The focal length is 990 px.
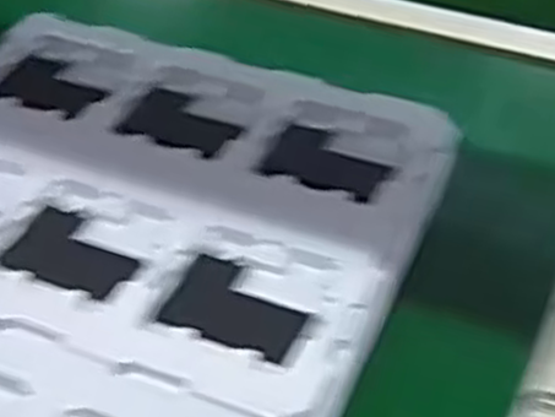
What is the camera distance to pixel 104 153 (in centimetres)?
61.0

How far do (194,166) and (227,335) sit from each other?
14.5 centimetres

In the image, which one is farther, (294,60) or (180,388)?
(294,60)

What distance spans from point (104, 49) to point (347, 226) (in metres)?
0.251

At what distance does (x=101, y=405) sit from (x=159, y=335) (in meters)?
0.066

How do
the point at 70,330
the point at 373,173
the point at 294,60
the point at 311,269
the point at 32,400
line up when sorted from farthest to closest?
the point at 294,60 > the point at 373,173 > the point at 311,269 > the point at 70,330 > the point at 32,400

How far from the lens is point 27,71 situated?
68.2 cm

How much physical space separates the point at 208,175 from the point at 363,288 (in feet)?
0.432

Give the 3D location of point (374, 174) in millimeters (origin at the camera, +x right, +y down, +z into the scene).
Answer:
(58, -20, 601)

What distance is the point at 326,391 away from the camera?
1.560 feet

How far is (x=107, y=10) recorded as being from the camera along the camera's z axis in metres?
1.237

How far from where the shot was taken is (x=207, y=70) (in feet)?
2.276

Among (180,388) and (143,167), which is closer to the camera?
(180,388)

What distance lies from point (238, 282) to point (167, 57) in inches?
9.39

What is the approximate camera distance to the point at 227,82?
2.229 ft

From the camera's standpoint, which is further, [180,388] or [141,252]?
[141,252]

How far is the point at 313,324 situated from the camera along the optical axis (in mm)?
506

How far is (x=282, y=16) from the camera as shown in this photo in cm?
102.2

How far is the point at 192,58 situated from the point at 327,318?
0.888 ft

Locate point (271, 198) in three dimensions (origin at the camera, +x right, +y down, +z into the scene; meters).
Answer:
(-0.004, -0.006, 0.586)

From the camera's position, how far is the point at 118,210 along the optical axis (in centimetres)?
57.0

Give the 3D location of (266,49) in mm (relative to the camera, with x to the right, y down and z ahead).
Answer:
(-12, -169, 1054)

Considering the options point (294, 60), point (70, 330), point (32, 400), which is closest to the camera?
point (32, 400)
